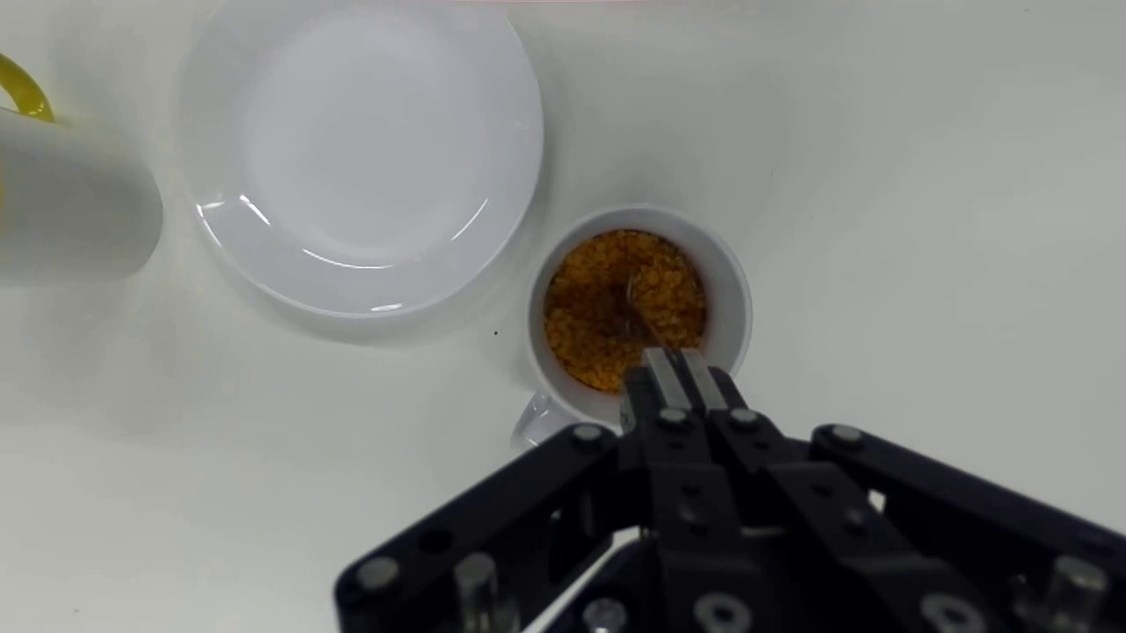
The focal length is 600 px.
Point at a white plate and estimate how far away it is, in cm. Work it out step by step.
Location: (361, 149)
Edges: (180, 170), (542, 170)
Apparent span = 542 - 180 = 362 px
Real span ≈ 18.9 cm
Distance from the camera = focal length × real span / apparent span = 600 × 18.9 / 362 = 31.3 cm
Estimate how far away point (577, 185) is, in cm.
32.4
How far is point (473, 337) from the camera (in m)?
0.330
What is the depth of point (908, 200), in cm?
32.3
